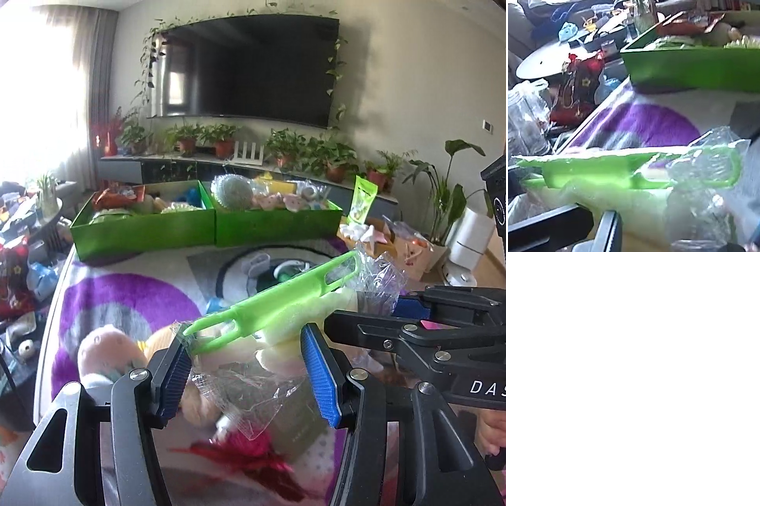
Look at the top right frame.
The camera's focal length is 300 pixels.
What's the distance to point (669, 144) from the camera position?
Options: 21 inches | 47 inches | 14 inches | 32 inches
14 inches

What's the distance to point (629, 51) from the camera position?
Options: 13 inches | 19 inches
19 inches

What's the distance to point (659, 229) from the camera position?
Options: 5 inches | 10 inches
5 inches

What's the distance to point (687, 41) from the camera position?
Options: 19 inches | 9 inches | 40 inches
19 inches

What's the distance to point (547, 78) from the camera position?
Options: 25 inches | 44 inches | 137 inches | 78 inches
44 inches

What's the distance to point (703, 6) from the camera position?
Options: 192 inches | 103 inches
103 inches

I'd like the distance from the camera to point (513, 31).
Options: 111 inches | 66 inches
66 inches

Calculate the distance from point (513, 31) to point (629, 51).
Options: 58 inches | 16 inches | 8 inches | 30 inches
58 inches

